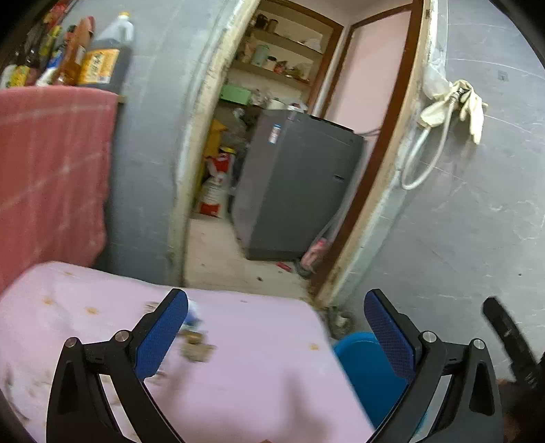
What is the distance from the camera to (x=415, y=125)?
2.103 feet

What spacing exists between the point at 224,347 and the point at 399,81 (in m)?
1.08

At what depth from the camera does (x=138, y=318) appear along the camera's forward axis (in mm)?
183

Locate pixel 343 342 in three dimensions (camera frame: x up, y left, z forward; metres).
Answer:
(-0.228, -0.136, 0.337)

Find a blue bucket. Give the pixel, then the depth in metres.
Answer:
(362,363), 0.385 metres

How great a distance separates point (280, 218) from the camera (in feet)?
3.72

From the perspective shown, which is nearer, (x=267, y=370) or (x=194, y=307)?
(x=267, y=370)

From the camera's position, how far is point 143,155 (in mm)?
485

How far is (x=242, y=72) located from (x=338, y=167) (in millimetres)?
1221

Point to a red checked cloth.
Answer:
(49,171)

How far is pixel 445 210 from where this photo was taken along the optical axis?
584mm

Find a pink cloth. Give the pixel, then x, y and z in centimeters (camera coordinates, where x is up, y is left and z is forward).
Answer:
(238,370), at (-14.8, 3.4, 17.0)

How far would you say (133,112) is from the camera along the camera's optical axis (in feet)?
1.38

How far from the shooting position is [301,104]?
5.487 ft

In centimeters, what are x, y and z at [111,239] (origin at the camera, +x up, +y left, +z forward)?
(-5.5, 53.8, 55.5)

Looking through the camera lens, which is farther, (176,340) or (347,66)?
(347,66)

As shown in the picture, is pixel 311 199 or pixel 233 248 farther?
pixel 233 248

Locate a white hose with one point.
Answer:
(443, 139)

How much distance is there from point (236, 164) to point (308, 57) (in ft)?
4.22

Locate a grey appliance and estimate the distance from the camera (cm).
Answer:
(293, 184), 106.2 cm

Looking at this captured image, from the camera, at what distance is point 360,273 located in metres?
0.94

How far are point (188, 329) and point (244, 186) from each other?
1.17 metres

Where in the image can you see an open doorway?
(273, 171)
